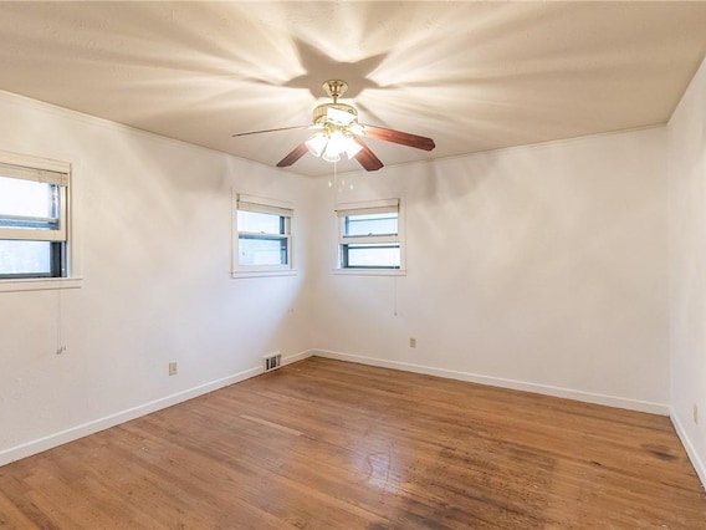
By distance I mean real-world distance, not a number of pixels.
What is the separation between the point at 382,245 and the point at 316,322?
1.43m

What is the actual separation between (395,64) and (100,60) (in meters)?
1.68

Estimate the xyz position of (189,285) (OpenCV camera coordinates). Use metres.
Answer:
(-1.59, 0.20, 3.73)

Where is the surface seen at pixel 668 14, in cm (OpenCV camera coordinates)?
(146, -116, 181)

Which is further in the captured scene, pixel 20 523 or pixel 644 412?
pixel 644 412

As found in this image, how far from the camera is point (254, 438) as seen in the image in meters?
2.89

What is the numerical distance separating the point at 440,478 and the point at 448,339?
209 cm

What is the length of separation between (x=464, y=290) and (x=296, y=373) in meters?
2.13

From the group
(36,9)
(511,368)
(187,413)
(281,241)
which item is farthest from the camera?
(281,241)

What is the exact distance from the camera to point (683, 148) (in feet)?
9.20

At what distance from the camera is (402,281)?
461 centimetres

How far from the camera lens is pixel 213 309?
396 centimetres

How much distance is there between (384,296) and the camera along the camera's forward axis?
4.74 metres

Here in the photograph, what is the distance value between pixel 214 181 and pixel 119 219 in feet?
3.52

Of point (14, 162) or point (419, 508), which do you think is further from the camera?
point (14, 162)

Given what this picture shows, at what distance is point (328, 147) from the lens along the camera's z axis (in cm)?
249

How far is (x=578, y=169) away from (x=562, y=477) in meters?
2.64

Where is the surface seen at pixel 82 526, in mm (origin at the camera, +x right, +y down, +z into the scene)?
(-1376, 1330, 1943)

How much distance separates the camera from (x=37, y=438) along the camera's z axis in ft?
8.80

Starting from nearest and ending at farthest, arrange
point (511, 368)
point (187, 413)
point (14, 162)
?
point (14, 162) → point (187, 413) → point (511, 368)

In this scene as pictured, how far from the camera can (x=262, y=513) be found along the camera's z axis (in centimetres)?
205

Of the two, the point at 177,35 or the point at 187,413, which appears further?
the point at 187,413

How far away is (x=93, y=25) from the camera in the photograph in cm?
185
